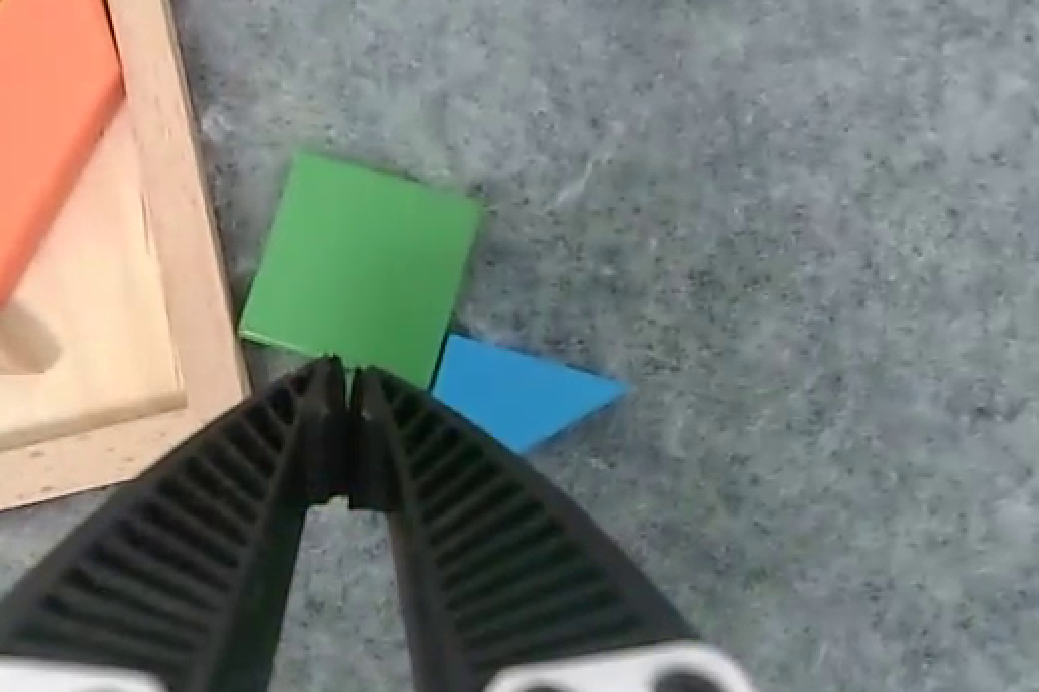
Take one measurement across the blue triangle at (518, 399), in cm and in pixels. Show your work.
Actual span ≈ 2.6 cm
Edges: (439, 373), (579, 420)
Span in the image = √((579 - 439)² + (420 - 373)²) = 148 px
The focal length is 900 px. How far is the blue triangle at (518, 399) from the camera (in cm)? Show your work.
Distance = focal length × actual span / span in the image = 900 × 2.6 / 148 = 15.8 cm
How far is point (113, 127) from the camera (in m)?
0.171
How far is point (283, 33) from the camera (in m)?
0.177
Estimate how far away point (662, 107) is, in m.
0.179
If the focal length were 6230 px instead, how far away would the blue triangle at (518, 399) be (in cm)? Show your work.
Distance = focal length × actual span / span in the image = 6230 × 2.6 / 148 = 109.4 cm
